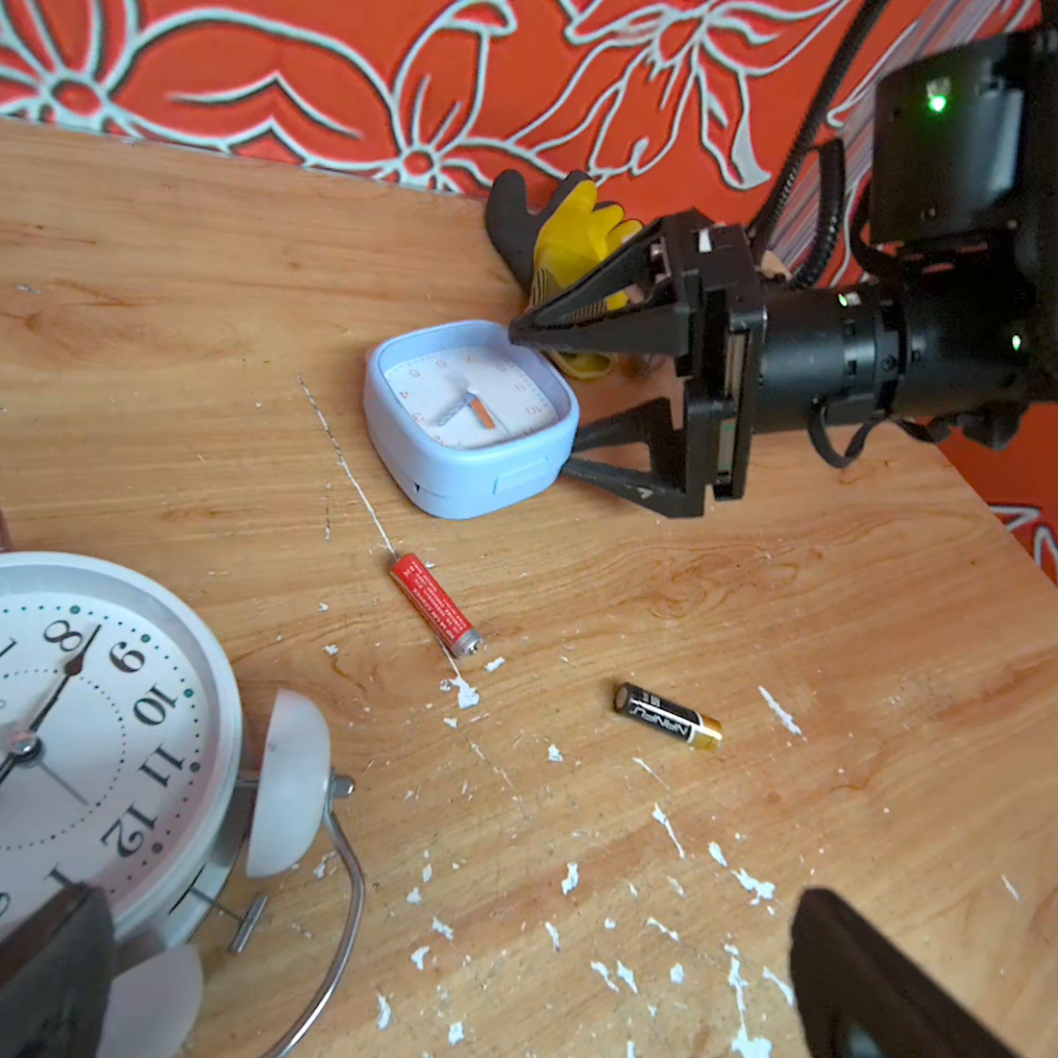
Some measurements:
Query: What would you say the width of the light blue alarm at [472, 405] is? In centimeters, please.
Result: Looks like 10.3 centimeters.
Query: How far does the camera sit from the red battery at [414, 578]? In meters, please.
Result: The depth is 0.277 meters.
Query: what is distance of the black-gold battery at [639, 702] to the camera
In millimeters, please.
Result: The depth is 285 millimeters.
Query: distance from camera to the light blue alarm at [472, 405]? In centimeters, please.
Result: It's 31.4 centimeters away.
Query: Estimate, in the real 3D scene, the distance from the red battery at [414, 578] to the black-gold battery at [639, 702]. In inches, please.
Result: My estimate is 4.4 inches.
